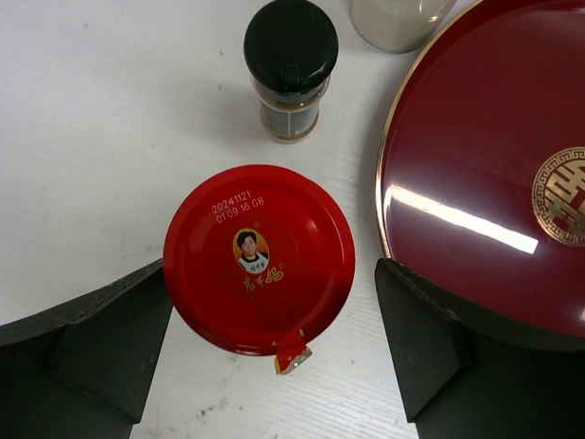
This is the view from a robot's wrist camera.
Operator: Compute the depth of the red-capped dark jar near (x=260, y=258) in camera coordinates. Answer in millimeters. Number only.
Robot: 125
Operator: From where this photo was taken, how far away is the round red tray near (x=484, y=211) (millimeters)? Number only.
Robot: 260
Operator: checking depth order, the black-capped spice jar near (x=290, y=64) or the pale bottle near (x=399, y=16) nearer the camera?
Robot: black-capped spice jar
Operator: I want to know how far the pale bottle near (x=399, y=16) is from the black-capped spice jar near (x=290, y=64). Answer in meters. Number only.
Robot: 0.11
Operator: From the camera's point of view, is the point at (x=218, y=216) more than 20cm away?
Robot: no
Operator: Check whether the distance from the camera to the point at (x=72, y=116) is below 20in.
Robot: yes
